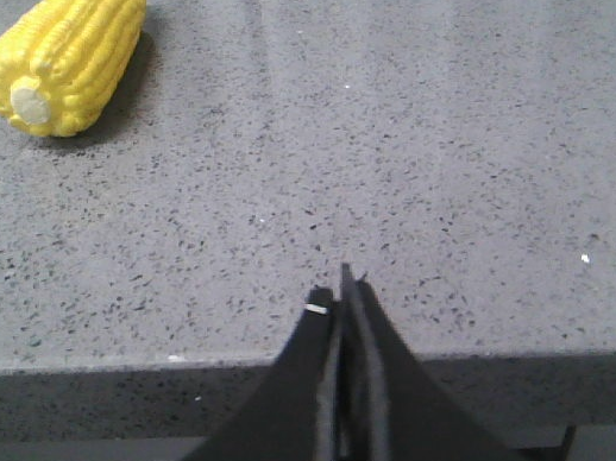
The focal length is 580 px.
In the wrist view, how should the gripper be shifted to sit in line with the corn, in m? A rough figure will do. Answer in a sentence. The offset is 0.12 m to the left and 0.02 m up.
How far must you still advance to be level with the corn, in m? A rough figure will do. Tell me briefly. 0.15 m more.
